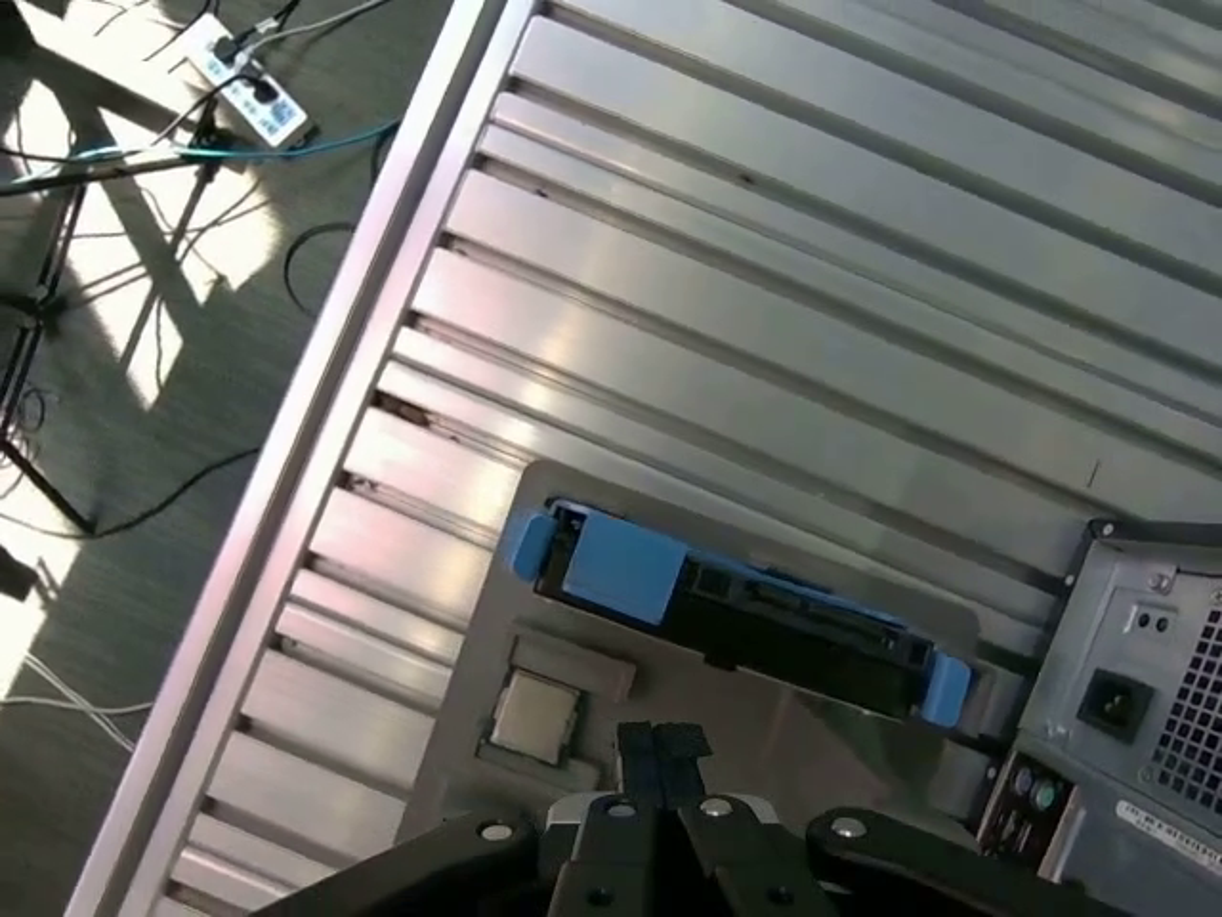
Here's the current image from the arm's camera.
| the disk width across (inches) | 1.0 |
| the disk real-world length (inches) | 4.4 |
